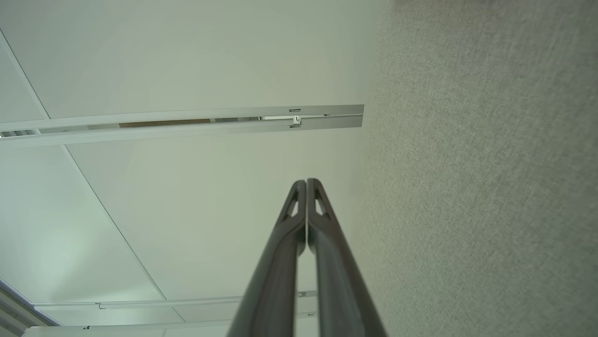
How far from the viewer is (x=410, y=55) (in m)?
0.235

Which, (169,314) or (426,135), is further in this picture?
(169,314)

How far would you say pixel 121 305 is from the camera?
1.227 m

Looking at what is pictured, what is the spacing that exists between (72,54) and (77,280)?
1.103 metres

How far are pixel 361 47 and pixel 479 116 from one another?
563 mm

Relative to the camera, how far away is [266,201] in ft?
2.978

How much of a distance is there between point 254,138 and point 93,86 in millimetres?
497

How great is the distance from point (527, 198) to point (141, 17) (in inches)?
31.83

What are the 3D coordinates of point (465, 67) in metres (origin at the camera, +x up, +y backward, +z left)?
(0.072, -0.162, -0.120)

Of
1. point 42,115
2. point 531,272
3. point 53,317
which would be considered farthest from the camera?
point 53,317

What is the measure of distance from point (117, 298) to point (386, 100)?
1615mm

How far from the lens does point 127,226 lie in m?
0.942

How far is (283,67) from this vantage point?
25.65 inches

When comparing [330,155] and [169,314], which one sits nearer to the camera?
[330,155]

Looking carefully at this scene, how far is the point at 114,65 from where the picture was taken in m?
0.632

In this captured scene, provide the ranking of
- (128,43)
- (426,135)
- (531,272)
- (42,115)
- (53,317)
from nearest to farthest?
1. (531,272)
2. (426,135)
3. (128,43)
4. (42,115)
5. (53,317)

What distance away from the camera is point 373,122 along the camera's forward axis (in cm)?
35.2

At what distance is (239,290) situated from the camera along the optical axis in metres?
1.223

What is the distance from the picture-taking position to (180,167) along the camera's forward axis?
0.809 metres

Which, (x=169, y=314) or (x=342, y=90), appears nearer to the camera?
(x=342, y=90)

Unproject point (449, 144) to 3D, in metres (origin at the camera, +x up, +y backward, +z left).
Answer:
(0.019, -0.183, -0.121)

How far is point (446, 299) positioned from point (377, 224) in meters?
0.149

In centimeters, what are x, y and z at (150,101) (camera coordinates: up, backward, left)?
(20.2, -69.1, 45.1)
